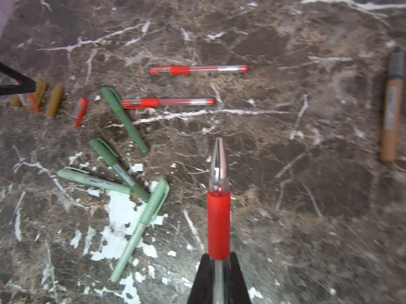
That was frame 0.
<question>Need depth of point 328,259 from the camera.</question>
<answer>16.3 cm or so.</answer>
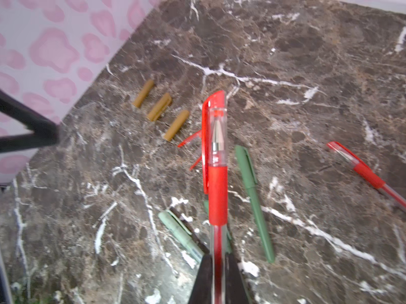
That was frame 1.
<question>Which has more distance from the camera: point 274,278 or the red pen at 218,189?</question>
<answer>Point 274,278 is deeper.</answer>
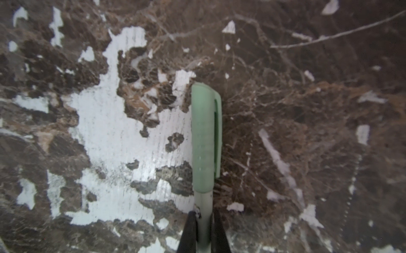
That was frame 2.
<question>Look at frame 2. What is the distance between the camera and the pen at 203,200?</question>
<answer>8.3 cm, roughly.</answer>
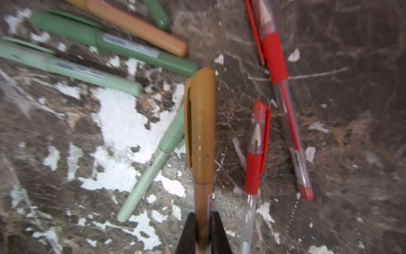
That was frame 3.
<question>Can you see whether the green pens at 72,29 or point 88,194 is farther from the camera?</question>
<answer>Point 88,194 is farther.</answer>
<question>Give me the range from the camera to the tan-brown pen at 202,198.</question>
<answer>Depth: 8.3 cm.</answer>
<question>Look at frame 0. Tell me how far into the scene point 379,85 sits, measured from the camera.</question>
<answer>I'd say 17.4 cm.</answer>
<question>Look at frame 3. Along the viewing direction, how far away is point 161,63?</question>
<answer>About 10.6 cm.</answer>
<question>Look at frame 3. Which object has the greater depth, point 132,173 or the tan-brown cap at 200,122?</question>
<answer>The farther one is point 132,173.</answer>
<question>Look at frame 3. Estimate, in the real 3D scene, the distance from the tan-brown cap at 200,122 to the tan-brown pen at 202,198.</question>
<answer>They're about 4.2 cm apart.</answer>
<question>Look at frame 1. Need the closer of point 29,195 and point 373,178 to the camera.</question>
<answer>Point 373,178 is closer to the camera.</answer>
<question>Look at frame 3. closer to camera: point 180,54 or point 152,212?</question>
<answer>It looks like point 180,54 is nearer.</answer>
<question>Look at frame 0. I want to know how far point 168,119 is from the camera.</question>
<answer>25.7 cm or so.</answer>
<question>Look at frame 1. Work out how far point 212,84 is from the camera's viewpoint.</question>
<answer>Somewhere near 29.9 cm.</answer>
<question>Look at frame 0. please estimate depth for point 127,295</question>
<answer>22.8 cm from the camera.</answer>
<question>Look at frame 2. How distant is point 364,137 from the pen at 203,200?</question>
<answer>It's about 10.1 cm.</answer>
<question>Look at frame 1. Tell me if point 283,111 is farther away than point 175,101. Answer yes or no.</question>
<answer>No</answer>
